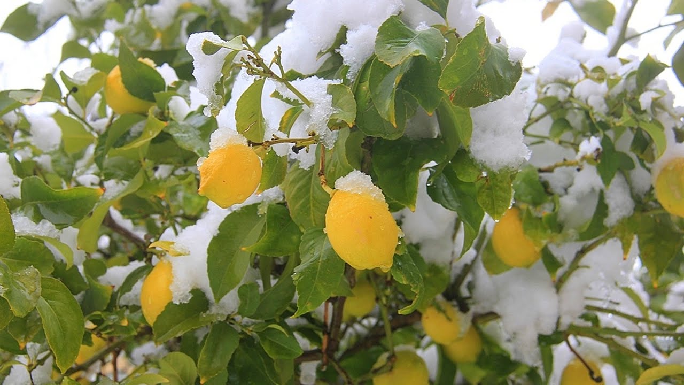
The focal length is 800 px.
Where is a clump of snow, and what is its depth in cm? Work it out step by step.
Pixel: (500, 132)
Edges: (493, 170), (513, 90)
Size in the image = √((513 − 493)² + (170 − 90)²) = 82 px
Actual size ≈ 7.6 cm
Depth = focal length × actual size / size in the image = 800 × 7.6 / 82 = 74.1 cm
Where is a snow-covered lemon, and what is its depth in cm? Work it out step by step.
Pixel: (361, 223)
Edges: (347, 175), (375, 268)
Size in the image = √((375 − 347)² + (268 − 175)²) = 97 px
Actual size ≈ 7.7 cm
Depth = focal length × actual size / size in the image = 800 × 7.7 / 97 = 63.5 cm
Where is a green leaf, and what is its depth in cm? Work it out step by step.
Pixel: (61, 321)
Edges: (52, 278), (70, 367)
Size in the image = √((70 − 52)² + (367 − 278)²) = 91 px
Actual size ≈ 8.3 cm
Depth = focal length × actual size / size in the image = 800 × 8.3 / 91 = 73.0 cm
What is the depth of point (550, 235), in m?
0.932
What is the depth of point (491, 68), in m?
0.643
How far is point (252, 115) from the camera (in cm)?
69.6
